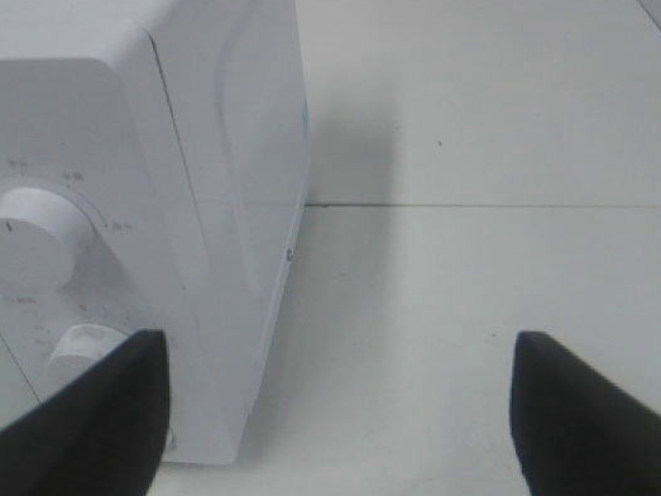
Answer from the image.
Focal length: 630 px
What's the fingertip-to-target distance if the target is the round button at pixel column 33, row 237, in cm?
15.5 cm

